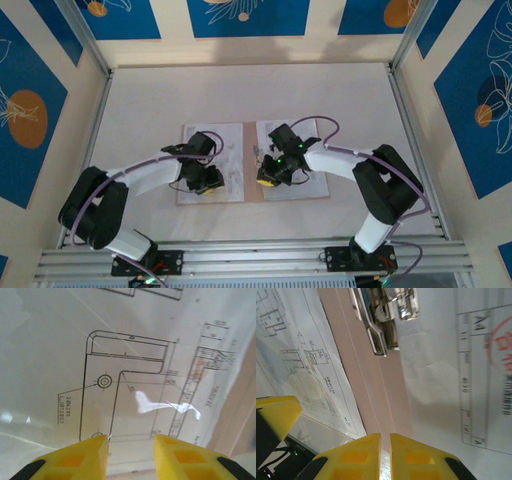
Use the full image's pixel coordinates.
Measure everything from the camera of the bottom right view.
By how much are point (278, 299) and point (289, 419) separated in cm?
11.0

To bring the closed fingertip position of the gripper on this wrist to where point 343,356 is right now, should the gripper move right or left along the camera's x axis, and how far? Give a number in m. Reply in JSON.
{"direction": "left", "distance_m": 0.032}

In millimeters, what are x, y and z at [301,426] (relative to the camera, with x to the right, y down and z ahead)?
(-153, 79, 293)

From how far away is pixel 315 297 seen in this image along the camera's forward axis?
4.21 inches

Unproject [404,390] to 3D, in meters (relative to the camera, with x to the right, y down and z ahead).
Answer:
(0.014, 0.004, 0.102)

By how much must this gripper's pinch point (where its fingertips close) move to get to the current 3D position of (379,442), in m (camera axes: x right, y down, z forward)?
(-0.003, -0.004, -0.016)

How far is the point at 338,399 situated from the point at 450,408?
109mm

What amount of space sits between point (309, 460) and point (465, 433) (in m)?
0.40

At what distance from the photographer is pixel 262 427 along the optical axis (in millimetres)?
135

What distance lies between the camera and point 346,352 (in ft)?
0.38

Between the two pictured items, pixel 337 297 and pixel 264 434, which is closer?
pixel 337 297

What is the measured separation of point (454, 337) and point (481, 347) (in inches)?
0.47

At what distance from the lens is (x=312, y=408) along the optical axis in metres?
0.21

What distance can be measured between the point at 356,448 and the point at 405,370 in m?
0.05

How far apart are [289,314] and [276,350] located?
7.4 centimetres

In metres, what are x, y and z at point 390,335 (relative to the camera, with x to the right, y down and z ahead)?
(0.004, -0.027, 0.088)

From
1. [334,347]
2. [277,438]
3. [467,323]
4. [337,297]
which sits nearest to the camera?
[467,323]

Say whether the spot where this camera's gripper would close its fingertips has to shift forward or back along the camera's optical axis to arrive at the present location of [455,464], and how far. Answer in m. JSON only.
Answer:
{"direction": "back", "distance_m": 0.035}

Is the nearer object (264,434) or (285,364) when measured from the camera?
(264,434)

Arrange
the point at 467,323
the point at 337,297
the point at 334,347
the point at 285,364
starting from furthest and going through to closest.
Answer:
1. the point at 285,364
2. the point at 334,347
3. the point at 337,297
4. the point at 467,323

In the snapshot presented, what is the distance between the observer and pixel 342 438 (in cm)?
20.3

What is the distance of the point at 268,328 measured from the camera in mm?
173

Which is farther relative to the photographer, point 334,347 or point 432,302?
point 334,347

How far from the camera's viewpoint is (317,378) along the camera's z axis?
16.2 cm

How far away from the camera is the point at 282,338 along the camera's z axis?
0.541 ft

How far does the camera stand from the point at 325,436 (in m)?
0.24

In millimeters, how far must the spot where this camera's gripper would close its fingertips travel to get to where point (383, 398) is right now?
33
